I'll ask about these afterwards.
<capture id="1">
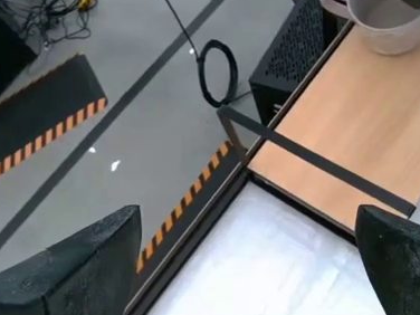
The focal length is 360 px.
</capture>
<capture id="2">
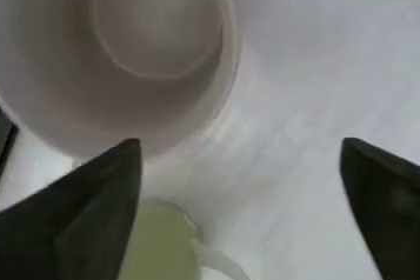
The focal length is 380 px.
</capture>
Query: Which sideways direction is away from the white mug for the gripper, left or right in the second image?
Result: right
